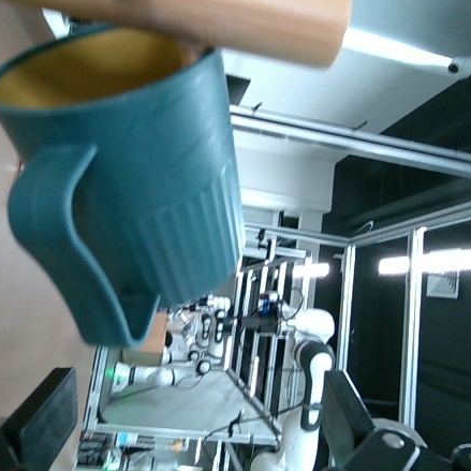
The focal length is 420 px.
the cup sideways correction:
Left 2.4 centimeters
